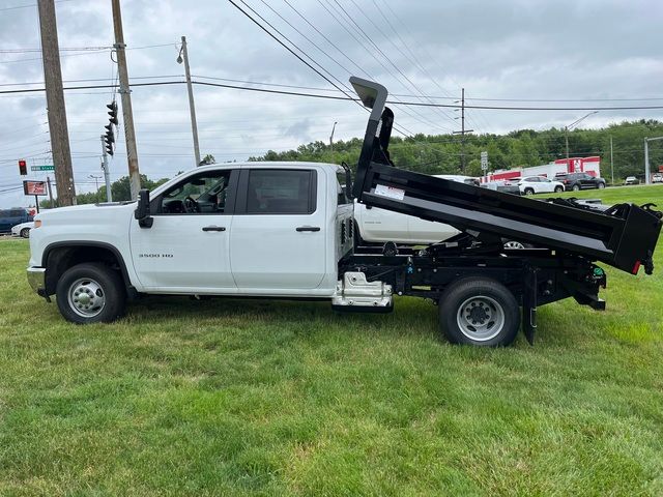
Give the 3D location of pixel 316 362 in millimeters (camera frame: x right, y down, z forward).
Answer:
(-139, 1057, 4957)

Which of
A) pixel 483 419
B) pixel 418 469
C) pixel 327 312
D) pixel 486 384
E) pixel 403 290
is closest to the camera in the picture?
pixel 418 469

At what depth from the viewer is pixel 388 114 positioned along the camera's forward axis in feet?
19.5

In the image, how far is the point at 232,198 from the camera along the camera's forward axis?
6.07m

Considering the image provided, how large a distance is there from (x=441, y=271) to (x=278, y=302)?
265 cm

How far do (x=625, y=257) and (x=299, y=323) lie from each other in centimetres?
346

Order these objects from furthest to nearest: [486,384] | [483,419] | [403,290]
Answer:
[403,290], [486,384], [483,419]

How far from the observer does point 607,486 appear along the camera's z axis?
296 cm

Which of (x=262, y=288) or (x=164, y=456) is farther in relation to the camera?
(x=262, y=288)

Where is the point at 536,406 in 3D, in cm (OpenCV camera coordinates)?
(150, 116, 393)

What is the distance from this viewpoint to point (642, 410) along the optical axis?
3906 mm

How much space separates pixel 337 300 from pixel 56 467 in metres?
3.24

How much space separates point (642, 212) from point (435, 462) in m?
3.14

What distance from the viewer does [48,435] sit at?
3.61 m

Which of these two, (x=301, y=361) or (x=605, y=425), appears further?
(x=301, y=361)

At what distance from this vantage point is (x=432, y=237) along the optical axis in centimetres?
1162

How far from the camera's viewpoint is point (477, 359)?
507 centimetres

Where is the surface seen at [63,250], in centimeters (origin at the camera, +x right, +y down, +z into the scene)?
(-324, 2, 648)

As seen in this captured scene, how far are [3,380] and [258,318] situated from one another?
279 centimetres

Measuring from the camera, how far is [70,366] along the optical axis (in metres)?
4.94

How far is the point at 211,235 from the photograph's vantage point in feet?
19.6

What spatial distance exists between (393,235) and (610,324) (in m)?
5.91

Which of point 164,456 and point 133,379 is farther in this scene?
point 133,379
